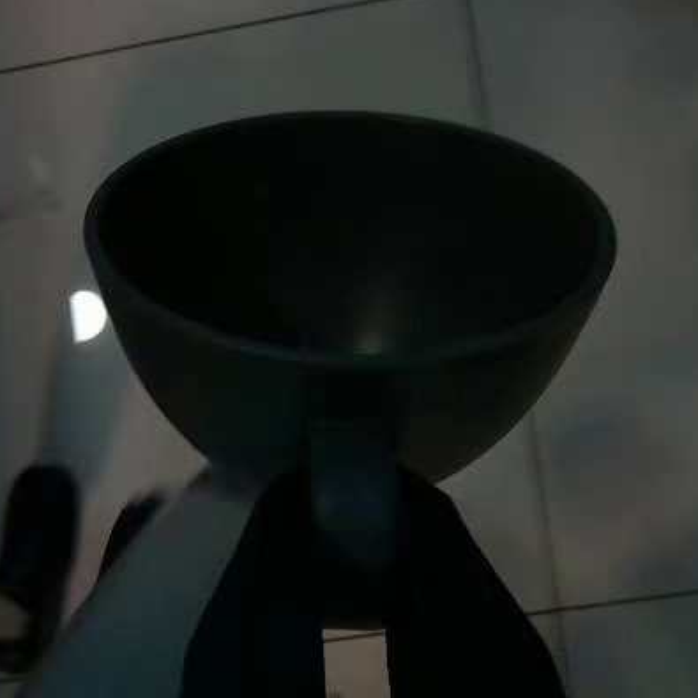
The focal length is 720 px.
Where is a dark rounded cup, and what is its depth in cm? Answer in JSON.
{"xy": [400, 274], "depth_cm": 17.8}
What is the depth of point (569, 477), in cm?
63.9
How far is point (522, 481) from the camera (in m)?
0.641
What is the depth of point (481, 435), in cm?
11.7
